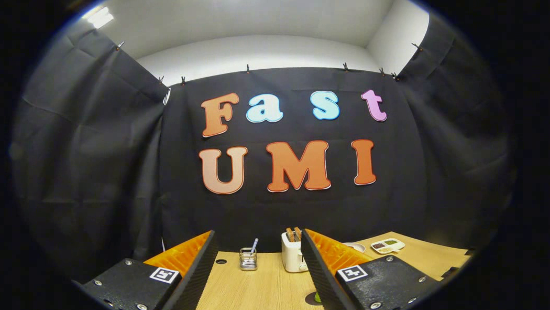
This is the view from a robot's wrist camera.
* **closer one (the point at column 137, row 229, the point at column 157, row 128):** the point at column 137, row 229
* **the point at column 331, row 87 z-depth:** 111 centimetres
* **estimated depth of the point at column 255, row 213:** 85 centimetres
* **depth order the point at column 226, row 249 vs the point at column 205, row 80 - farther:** the point at column 205, row 80
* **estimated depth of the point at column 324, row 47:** 213 centimetres
